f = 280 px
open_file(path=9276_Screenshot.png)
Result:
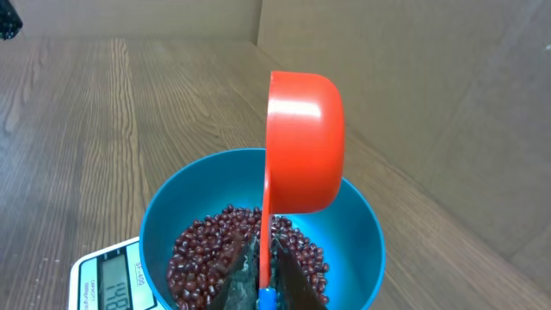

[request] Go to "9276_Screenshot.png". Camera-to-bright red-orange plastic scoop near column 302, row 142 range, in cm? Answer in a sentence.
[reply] From where the picture was taken, the bright red-orange plastic scoop near column 302, row 142 is about 9.4 centimetres away.
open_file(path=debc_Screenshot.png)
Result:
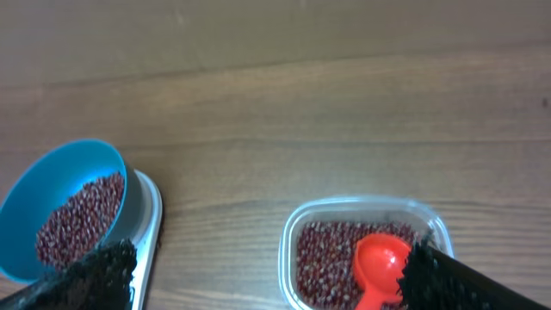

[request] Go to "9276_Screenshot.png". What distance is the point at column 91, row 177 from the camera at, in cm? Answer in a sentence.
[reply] The distance from the camera to the point at column 91, row 177 comes out to 35.0 centimetres.
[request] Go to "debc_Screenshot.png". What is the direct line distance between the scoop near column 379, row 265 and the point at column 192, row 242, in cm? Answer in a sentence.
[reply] The 3D distance between the scoop near column 379, row 265 and the point at column 192, row 242 comes to 23.8 centimetres.
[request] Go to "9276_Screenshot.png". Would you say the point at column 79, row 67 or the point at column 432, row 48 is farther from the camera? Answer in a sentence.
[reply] From the camera's viewpoint, the farther of the point at column 79, row 67 and the point at column 432, row 48 is the point at column 79, row 67.
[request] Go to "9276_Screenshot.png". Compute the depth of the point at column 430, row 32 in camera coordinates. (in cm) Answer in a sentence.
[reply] In camera coordinates, the point at column 430, row 32 has a depth of 37.8 centimetres.
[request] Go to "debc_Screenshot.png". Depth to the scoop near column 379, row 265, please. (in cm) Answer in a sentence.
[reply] The scoop near column 379, row 265 appears at a camera distance of 28.5 centimetres.
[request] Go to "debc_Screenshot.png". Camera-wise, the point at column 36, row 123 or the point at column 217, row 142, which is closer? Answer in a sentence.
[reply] Checking the point at column 36, row 123 against the point at column 217, row 142, the one with less depth is the point at column 217, row 142.
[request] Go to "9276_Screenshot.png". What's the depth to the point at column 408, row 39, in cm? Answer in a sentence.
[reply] The z-distance from the camera to the point at column 408, row 39 is 40.9 centimetres.
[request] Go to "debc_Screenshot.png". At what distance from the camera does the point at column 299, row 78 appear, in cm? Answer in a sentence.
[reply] The camera sees the point at column 299, row 78 at a depth of 48.4 centimetres.
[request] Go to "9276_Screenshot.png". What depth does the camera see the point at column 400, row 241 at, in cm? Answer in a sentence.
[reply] The point at column 400, row 241 has a depth from the camera of 33.5 centimetres.
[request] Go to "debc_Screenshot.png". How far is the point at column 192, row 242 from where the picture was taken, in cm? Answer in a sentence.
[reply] The distance from the camera to the point at column 192, row 242 is 37.8 centimetres.
